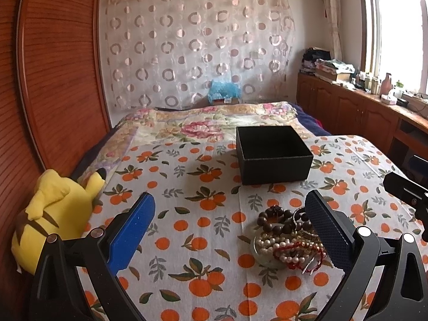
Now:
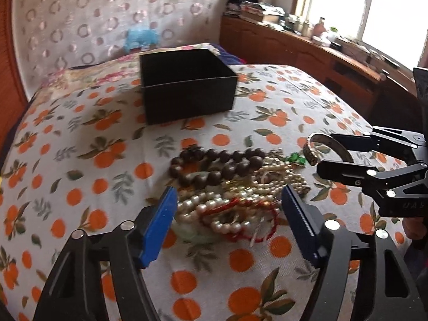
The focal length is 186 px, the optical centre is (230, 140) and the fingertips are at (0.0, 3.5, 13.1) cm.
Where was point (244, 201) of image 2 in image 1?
[304, 244]
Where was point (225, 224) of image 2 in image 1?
[289, 257]
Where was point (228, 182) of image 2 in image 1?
[296, 232]
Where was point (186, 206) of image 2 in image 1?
[266, 244]
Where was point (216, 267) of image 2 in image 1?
[275, 285]
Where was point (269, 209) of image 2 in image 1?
[319, 252]
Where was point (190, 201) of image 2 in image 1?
[269, 241]
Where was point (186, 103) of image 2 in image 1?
[273, 173]
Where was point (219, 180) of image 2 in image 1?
[290, 230]
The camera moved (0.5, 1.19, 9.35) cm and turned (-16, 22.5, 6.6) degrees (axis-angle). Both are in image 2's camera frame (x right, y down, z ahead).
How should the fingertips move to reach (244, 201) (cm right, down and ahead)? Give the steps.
Match in image 1: (304, 244)
Lens distortion: too large to triangulate
Depth ≈ 13.5 cm
Right of the camera ≈ 1.1 cm
Down from the camera ≈ 4.6 cm
From the fingertips = (right, down, depth) − fingertips = (1.1, 4.6, 13.5) − (0.0, 3.5, 13.1) = (1.1, 1.1, 0.4) cm
Between the fingers? maybe
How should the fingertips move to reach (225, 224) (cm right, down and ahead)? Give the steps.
Match in image 1: (289, 257)
Lens distortion: too large to triangulate
Depth ≈ 13.3 cm
Right of the camera ≈ -0.4 cm
Down from the camera ≈ 6.5 cm
From the fingertips = (right, down, depth) − fingertips = (-0.4, 6.5, 13.3) − (0.0, 3.5, 13.1) = (-0.4, 3.0, 0.2) cm
Between the fingers? no
